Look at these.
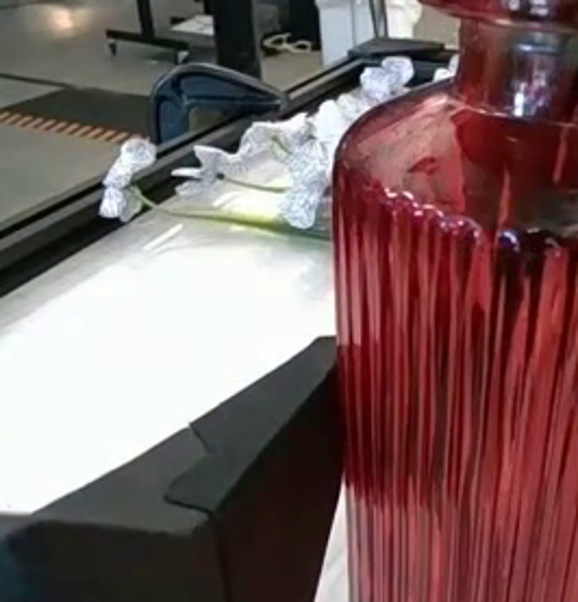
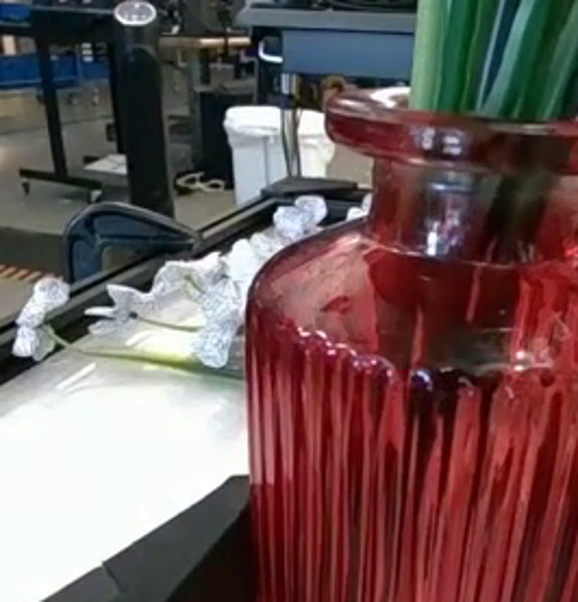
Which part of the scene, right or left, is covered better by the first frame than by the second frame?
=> left
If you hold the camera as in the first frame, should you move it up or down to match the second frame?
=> up
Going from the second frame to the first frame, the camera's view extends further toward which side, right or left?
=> left
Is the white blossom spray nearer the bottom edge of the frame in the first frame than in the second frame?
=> no
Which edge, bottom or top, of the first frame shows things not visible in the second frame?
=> bottom
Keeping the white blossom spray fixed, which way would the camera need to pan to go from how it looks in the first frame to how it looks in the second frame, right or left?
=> right
